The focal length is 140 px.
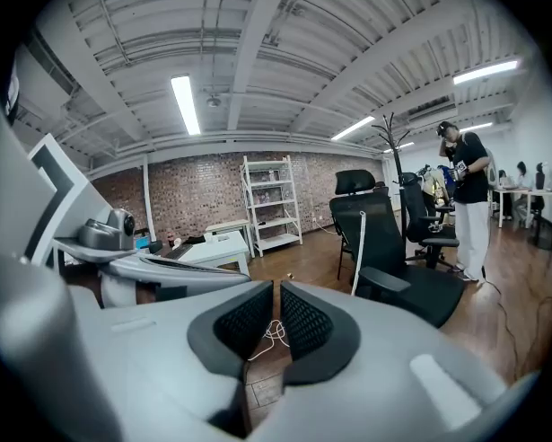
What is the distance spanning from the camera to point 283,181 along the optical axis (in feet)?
8.80

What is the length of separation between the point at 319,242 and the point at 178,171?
3.46m

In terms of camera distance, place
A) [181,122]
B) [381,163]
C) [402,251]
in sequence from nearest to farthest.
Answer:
1. [402,251]
2. [181,122]
3. [381,163]

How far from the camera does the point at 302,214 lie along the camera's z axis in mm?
3584

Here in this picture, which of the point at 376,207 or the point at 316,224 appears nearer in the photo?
the point at 376,207

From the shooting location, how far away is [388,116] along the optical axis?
6.876ft

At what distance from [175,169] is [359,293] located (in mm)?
3507

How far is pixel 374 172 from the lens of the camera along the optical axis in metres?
4.76

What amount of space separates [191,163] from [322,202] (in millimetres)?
3524

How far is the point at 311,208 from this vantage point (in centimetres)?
367.6

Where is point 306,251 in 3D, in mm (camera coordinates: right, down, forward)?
(583, 581, 2541)

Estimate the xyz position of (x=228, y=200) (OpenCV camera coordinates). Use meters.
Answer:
(-1.065, -0.446, 2.914)

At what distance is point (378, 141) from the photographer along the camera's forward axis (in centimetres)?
381.4

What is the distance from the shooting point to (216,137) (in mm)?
2308

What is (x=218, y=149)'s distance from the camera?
8.807 ft

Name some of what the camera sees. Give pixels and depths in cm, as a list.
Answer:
- broom (360, 253): 68.7 cm

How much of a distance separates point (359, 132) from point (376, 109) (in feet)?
3.87

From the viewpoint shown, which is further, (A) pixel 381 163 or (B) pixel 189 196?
(A) pixel 381 163
